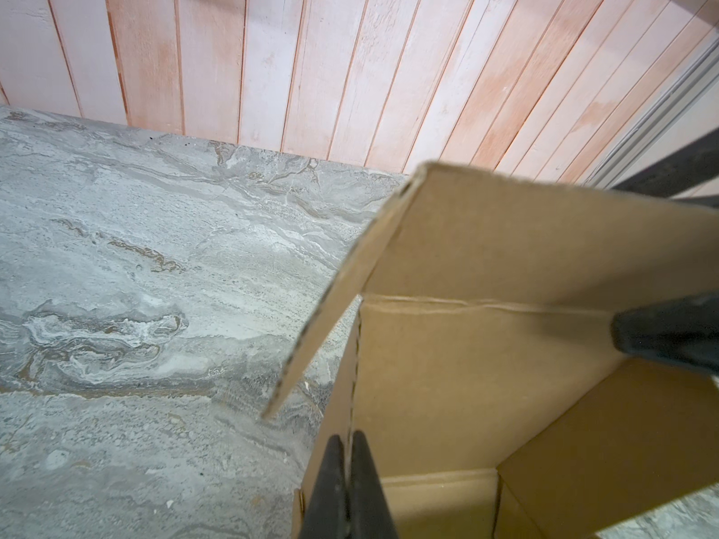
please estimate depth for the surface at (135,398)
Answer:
20.0cm
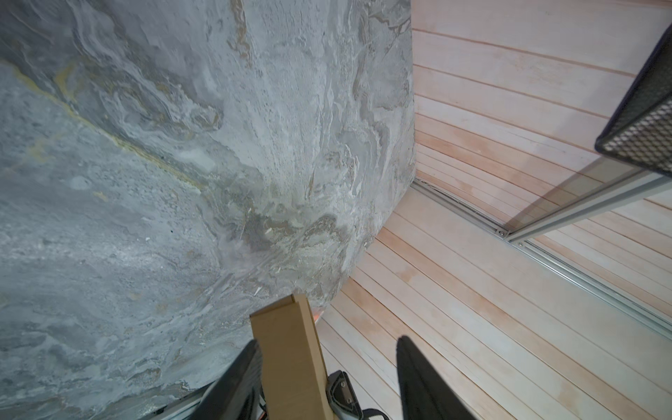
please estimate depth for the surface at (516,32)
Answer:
29.5cm
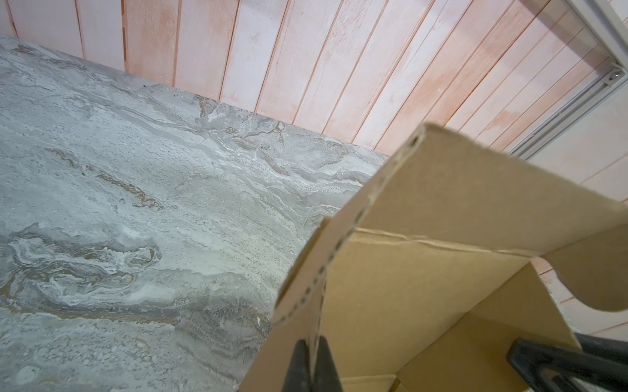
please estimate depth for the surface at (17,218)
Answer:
20.8cm
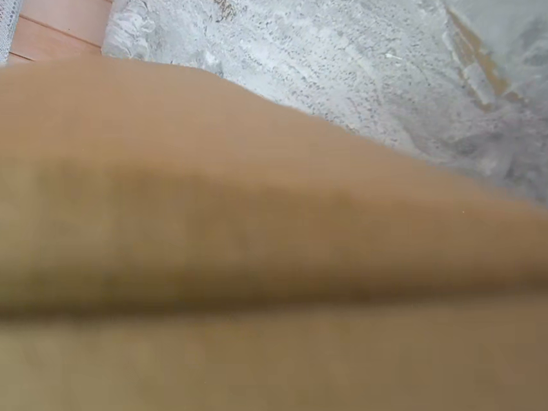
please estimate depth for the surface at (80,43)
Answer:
60.5cm
